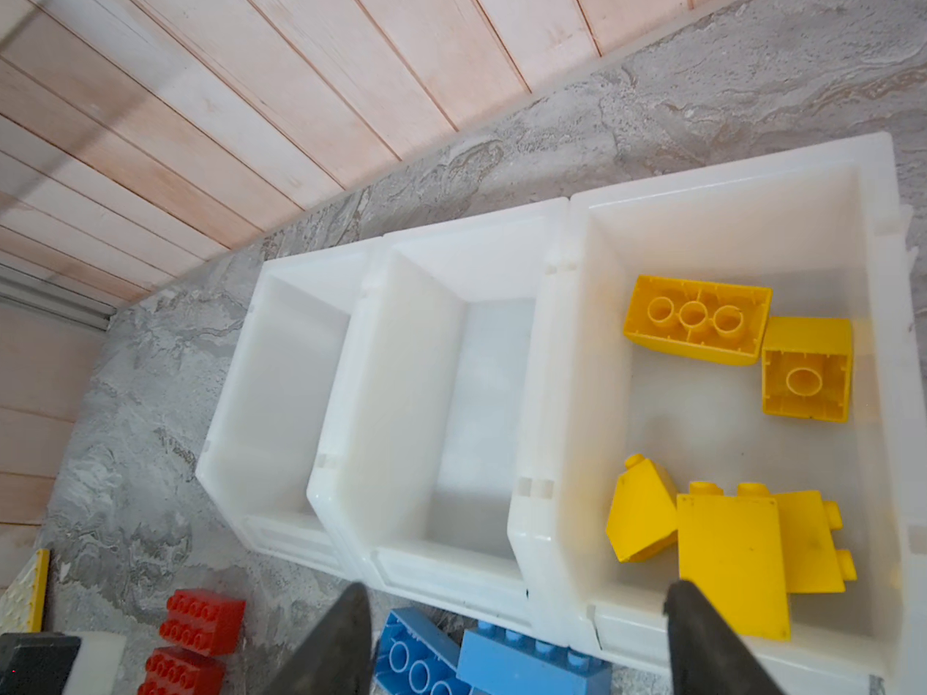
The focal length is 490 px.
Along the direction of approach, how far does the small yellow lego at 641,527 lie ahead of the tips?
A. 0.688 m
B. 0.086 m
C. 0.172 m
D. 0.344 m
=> B.
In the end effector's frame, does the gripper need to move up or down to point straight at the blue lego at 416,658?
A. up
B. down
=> B.
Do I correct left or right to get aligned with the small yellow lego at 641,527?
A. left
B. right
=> B.
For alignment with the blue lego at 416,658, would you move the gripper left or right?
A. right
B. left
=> B.
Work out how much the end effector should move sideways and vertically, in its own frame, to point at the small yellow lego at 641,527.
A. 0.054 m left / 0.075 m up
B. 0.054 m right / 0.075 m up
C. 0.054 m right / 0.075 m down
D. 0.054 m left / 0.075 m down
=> C.
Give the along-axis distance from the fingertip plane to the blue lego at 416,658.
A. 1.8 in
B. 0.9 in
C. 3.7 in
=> C.
